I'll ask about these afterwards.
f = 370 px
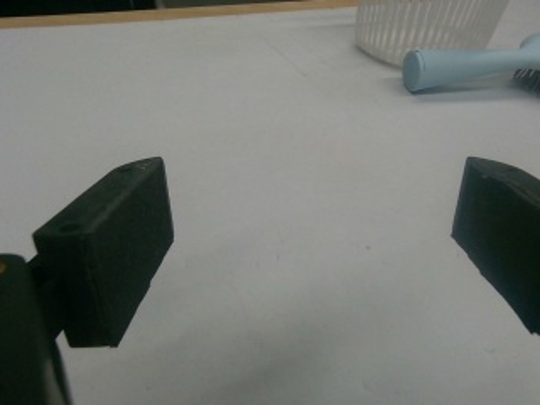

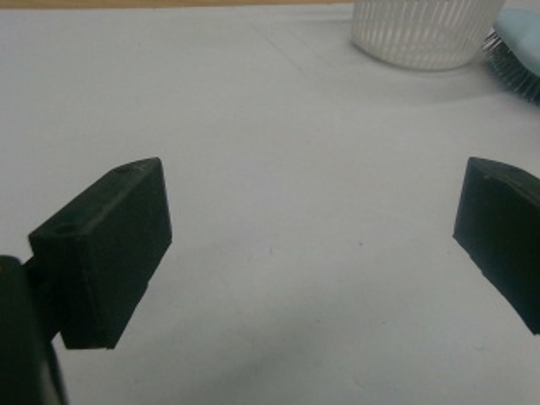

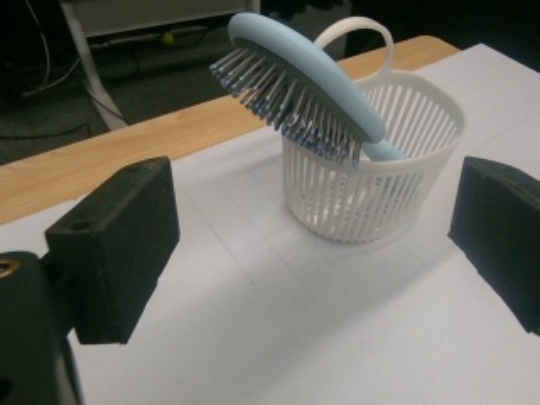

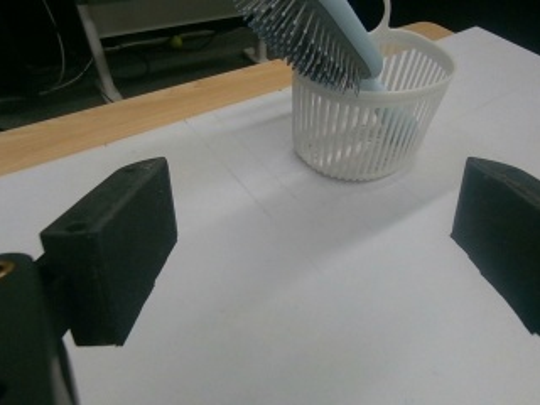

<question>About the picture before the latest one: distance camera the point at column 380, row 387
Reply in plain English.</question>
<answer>Close to 0.223 meters.</answer>
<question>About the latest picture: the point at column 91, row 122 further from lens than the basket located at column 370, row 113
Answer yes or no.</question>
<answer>yes</answer>
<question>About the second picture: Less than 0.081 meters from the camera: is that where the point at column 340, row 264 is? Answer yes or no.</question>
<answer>no</answer>
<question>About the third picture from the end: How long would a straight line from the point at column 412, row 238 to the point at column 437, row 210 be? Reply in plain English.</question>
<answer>They're about 0.029 meters apart.</answer>
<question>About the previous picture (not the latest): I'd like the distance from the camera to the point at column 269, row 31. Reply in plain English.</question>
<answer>Estimated at 0.161 meters.</answer>
